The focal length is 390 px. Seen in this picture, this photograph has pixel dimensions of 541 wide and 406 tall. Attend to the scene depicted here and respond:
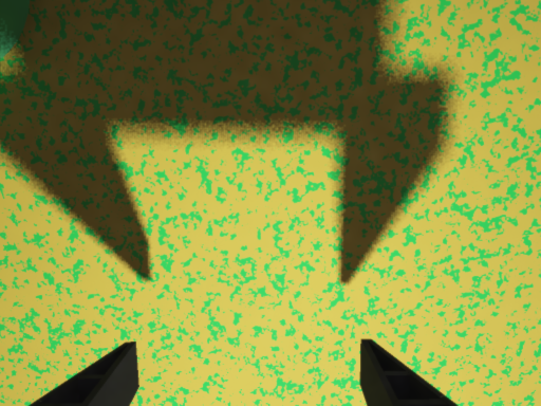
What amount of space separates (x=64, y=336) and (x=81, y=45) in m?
0.136

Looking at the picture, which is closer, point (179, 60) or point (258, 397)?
point (179, 60)

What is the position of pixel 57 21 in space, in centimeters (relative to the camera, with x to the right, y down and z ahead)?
(-9.1, -7.7, 16.8)

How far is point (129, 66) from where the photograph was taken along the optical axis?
0.170 metres

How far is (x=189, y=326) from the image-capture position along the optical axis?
18.8 centimetres

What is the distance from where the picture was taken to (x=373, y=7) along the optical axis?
0.531ft

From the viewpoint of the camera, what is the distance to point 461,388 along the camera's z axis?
0.614ft

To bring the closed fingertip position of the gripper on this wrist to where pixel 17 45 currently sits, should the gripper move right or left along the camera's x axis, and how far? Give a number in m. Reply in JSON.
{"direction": "left", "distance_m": 0.102}

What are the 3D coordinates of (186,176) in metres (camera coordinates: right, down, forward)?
(-0.038, -0.012, 0.176)

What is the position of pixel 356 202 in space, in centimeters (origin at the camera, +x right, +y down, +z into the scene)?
(3.8, 0.0, 17.5)

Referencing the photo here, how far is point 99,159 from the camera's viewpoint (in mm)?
177

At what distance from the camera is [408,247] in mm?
177

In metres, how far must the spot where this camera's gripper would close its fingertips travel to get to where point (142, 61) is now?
0.131

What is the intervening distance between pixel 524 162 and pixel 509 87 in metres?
0.033

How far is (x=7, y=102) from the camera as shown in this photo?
0.571 ft

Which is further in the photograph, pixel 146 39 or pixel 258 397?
pixel 258 397

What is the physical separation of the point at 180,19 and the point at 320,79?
64 millimetres

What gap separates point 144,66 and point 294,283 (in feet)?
0.385

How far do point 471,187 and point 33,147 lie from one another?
0.196 m

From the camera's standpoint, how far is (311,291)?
182 millimetres

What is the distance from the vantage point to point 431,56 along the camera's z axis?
0.164 m

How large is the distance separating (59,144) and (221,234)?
83 mm

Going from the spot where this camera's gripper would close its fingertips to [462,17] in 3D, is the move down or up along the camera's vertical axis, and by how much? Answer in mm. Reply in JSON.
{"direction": "up", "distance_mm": 134}

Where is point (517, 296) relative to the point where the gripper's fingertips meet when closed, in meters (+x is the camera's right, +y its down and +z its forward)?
(0.120, -0.015, 0.037)
